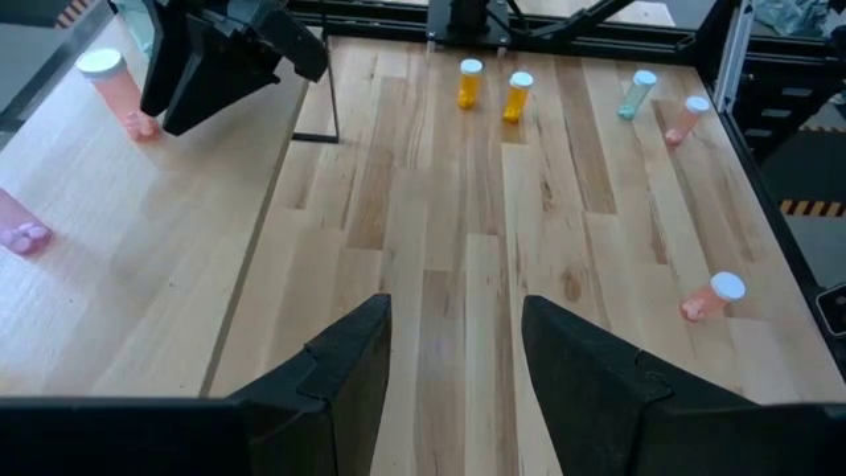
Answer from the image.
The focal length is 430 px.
[request] Suppose someone stood far beyond both objects, looking straight back toward the camera. Which would be farther from them, the white cap at (727, 284) or the pink medicine bottle at (24, 233)?
[reply] The pink medicine bottle.
[request] Rotate the picture so its right edge becomes the top. Is the white cap at (727, 284) now below or above the pink medicine bottle at (24, 233)?
[reply] Above.
[request] To tow the pink medicine bottle at (24, 233) toward the nearer side edge of the picture, do you pull it right?
[reply] No.
[request] Suppose scene points in front of the lens get negative z values. Which object's z is the minimum of the two, the white cap at (727, 284) or the pink medicine bottle at (24, 233)?
[reply] The white cap.
[request] After a quarter turn to the left, which edge would the white cap at (727, 284) be closer to, the top or bottom?
[reply] Top.
